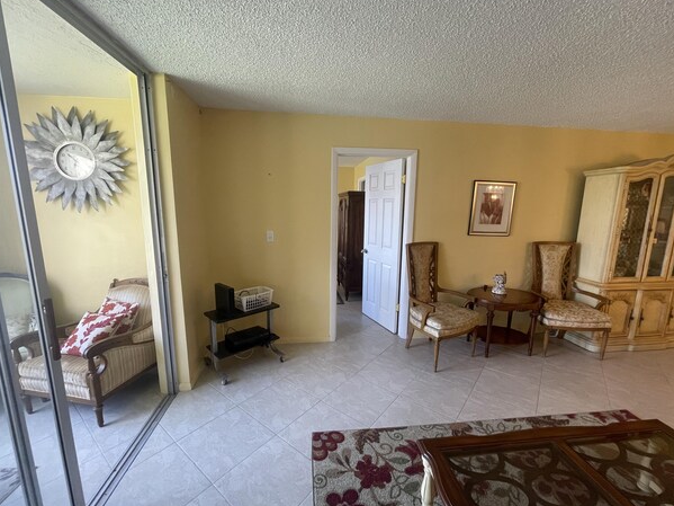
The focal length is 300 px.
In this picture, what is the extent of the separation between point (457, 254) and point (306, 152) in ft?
6.50

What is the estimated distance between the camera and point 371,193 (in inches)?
149

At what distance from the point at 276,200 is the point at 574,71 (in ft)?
8.06

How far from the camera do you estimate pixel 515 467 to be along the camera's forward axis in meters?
1.21

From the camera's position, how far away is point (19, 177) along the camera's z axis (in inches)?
42.8

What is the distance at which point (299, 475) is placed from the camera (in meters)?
1.63

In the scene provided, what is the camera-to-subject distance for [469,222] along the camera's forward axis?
327cm

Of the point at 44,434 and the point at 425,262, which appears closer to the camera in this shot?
the point at 44,434

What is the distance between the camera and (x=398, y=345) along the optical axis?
3.22 m

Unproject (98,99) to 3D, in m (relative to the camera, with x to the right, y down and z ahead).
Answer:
(-1.90, -1.22, 2.40)

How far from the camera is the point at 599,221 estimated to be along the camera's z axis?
10.1ft

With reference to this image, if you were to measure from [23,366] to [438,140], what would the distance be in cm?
337

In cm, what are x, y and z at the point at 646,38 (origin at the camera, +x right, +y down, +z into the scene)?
(158, -109, 149)

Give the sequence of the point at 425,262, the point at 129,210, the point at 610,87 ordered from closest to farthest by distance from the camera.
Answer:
the point at 610,87
the point at 129,210
the point at 425,262

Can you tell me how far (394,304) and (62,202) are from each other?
3196 millimetres

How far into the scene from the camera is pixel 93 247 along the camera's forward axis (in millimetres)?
2530

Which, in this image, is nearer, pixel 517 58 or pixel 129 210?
pixel 517 58

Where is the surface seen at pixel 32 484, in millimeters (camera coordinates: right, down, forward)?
(-1129, 856, 1107)

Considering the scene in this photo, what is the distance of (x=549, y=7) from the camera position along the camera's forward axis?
4.23 feet

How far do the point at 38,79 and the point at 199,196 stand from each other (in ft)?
3.94

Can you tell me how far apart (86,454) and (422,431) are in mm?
2068

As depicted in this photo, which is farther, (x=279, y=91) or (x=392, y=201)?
(x=392, y=201)

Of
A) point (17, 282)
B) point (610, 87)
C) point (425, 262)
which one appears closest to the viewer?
point (17, 282)
